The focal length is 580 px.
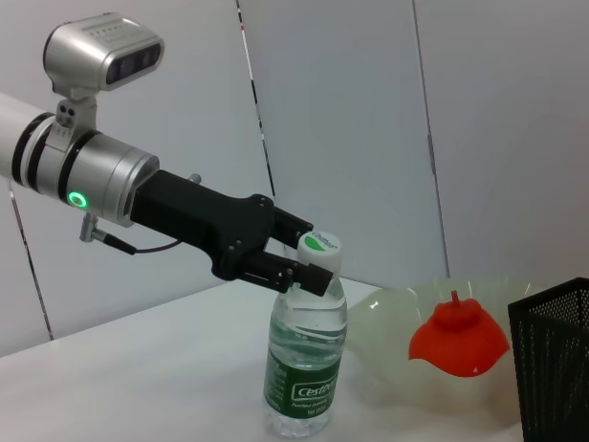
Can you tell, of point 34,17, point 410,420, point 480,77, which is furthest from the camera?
point 34,17

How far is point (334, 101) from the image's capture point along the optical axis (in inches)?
32.17

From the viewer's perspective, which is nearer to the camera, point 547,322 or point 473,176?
point 547,322

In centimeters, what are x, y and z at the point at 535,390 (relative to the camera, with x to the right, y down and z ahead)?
(16.5, 11.6, 39.7)

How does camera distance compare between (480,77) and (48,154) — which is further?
(480,77)

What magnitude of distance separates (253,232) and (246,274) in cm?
3.1

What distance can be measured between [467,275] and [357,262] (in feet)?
0.716

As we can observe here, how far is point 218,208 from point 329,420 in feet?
0.728

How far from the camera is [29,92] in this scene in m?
0.837

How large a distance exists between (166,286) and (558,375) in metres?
0.702

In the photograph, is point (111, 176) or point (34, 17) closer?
point (111, 176)

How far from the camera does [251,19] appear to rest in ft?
3.109

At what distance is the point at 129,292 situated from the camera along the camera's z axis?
0.935m

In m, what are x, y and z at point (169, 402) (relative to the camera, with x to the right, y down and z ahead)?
(-0.130, 0.188, 0.606)

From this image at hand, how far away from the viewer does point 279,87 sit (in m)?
0.929

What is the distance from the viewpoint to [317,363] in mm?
460

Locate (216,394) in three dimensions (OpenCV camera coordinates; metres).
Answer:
(-0.081, 0.180, 0.602)

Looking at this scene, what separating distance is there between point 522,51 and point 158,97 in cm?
57.4

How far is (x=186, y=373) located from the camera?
26.28 inches

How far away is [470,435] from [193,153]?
656mm

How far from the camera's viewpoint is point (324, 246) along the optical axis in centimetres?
43.3

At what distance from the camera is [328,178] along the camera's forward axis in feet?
2.887

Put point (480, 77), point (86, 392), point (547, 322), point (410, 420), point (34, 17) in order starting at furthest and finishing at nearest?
point (34, 17) > point (86, 392) > point (480, 77) > point (410, 420) > point (547, 322)
